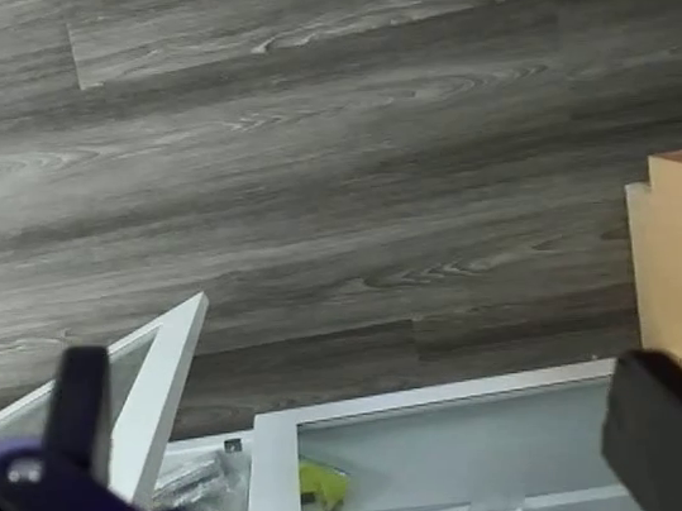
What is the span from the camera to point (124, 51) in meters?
1.490

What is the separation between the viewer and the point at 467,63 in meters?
1.538

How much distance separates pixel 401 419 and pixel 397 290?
9.34 inches

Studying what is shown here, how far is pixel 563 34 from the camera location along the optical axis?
5.055 feet

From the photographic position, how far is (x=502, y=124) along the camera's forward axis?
5.121ft

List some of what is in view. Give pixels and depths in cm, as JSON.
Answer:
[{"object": "door", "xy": [157, 390], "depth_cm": 99.3}]

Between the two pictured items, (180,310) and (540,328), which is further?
(540,328)

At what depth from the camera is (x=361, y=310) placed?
160.5 centimetres

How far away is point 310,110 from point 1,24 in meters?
0.525

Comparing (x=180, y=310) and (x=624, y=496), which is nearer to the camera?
(x=624, y=496)

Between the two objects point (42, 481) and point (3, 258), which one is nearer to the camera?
point (42, 481)

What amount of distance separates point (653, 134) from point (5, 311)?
110.9cm

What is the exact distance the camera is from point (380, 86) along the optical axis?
1532 millimetres

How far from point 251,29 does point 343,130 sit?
0.725 feet

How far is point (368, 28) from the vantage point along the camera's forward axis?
4.967ft

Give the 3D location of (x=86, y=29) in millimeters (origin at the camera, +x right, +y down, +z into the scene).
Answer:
(-413, -369, 1479)

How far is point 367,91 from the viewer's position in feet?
5.027

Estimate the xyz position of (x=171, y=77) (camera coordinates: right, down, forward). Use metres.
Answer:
(-0.277, -0.291, 1.503)
